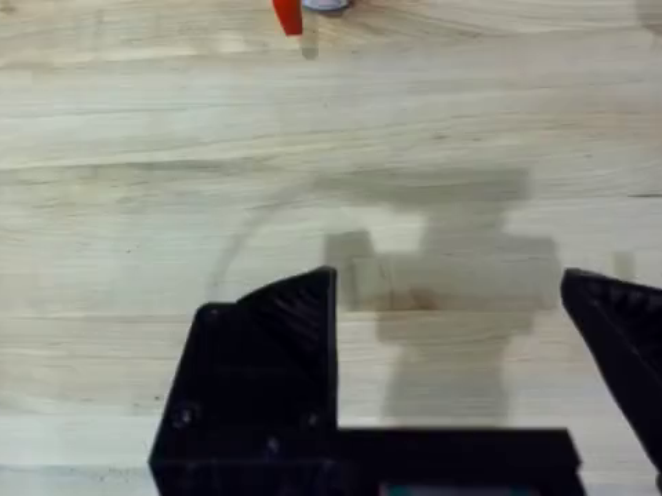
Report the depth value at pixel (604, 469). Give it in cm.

41.3 cm

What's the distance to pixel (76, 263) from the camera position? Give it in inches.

18.2 in

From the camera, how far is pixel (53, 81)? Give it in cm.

46.6 cm

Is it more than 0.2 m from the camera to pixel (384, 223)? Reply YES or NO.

YES

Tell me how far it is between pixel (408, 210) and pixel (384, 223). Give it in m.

0.024 m

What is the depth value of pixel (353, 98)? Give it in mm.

437 mm

